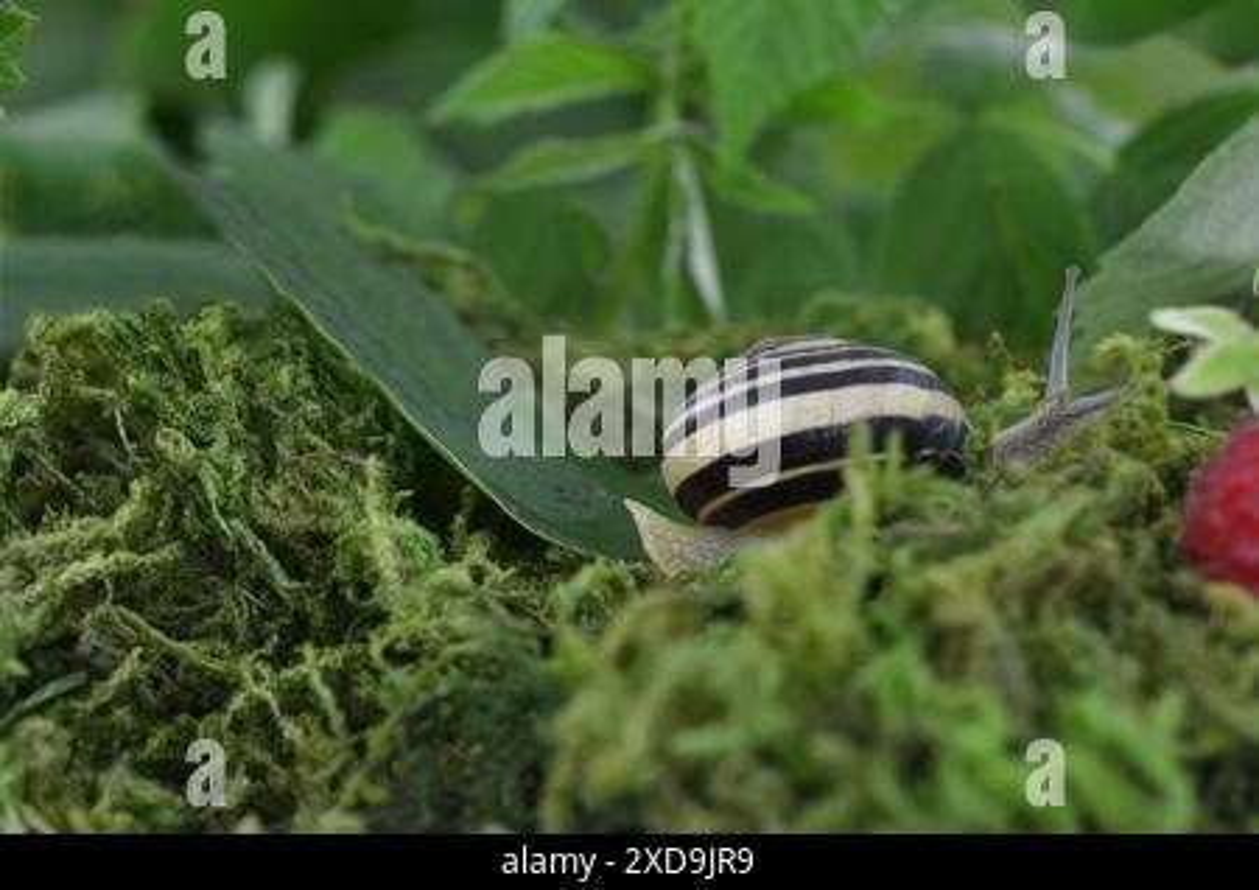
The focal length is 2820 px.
Q1. Check whether the green leaf at (407, 342) lies at a greater depth than the striped snail shell at (801, 429).
(1) Yes
(2) No
A1. 1

Q2. What is the distance between the camera and pixel (160, 337)?
(1) 28.7 centimetres
(2) 19.9 centimetres
A2. 2

Q3. dist the green leaf at (407, 342) to pixel (460, 687)?
(1) 5.0 centimetres
(2) 13.3 centimetres
(3) 8.1 centimetres
A3. 1

Q4. Distance between pixel (57, 678) and the striped snail shell at (801, 429) please
(1) 10.7 centimetres
(2) 5.1 centimetres
A4. 2

Q5. What distance is pixel (200, 594) from the camera at?
(1) 18.8 centimetres
(2) 5.1 centimetres
(3) 9.8 centimetres
(4) 36.0 centimetres
A5. 1

